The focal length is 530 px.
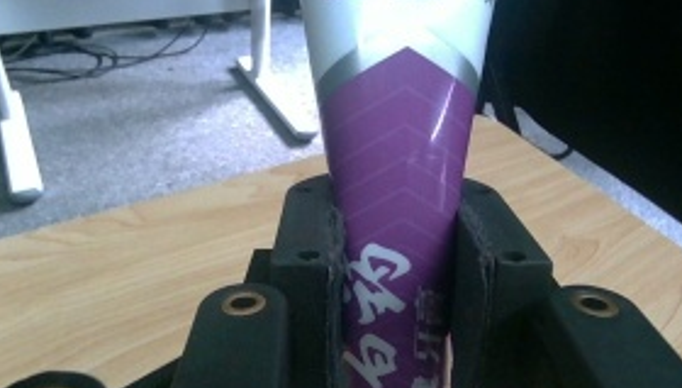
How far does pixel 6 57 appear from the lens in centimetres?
172.5

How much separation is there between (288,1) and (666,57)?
4.790 ft

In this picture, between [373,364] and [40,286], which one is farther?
[40,286]

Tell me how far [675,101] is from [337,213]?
128.5 centimetres

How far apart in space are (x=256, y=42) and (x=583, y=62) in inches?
37.73

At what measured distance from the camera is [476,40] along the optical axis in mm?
82

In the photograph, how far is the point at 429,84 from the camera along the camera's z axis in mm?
82

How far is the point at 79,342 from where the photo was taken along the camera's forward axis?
0.289 m

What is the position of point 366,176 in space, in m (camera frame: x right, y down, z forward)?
(0.004, -0.003, 0.087)

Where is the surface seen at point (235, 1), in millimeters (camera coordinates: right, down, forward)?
(-319, -577, 1595)

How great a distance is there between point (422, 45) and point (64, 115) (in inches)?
66.56

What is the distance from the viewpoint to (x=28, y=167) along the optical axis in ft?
4.201

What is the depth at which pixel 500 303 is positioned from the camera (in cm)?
7.7

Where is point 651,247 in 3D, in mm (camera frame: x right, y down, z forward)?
(242, 42, 411)

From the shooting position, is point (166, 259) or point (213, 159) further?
point (213, 159)

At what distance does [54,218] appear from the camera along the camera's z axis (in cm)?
122.1

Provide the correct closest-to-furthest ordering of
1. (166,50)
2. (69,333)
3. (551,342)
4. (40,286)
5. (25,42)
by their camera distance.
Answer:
(551,342) < (69,333) < (40,286) < (25,42) < (166,50)

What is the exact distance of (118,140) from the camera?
148.2 centimetres

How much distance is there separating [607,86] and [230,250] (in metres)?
1.190

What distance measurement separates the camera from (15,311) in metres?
0.300

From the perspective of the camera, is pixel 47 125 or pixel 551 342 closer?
pixel 551 342

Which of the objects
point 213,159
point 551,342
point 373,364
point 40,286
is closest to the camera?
point 551,342

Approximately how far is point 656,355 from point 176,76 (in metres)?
1.883
